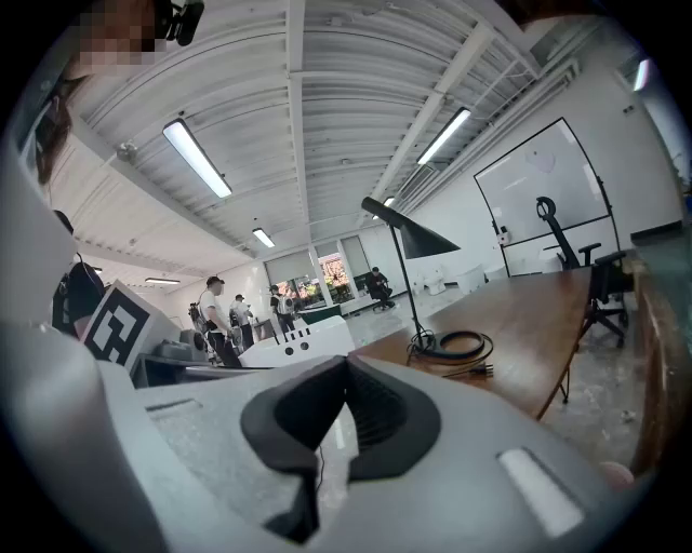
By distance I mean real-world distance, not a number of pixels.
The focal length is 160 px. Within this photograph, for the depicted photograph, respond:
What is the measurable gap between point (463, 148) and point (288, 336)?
4.757 meters

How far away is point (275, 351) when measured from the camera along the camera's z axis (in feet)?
5.981

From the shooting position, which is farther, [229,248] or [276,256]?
[276,256]

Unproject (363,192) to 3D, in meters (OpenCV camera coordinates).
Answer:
(0.382, -1.945, 3.532)

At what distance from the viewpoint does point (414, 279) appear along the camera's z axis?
16.745ft

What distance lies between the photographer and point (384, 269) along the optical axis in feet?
15.938

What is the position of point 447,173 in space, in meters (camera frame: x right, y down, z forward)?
(2.112, -2.186, 2.797)

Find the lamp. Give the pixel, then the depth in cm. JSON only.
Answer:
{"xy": [416, 238], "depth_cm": 39.9}

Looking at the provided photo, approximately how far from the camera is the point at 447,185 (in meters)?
3.225

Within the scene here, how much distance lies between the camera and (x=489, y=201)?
140.5 centimetres

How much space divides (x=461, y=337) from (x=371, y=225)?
4.784 m

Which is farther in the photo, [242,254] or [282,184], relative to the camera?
[242,254]

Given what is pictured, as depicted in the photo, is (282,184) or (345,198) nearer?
(282,184)

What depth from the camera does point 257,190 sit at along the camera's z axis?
2265 mm

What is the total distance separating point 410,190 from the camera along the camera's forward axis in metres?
3.637

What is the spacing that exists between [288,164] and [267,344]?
8.353 ft

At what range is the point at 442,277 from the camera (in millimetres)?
4090

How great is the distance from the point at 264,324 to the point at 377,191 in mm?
4714
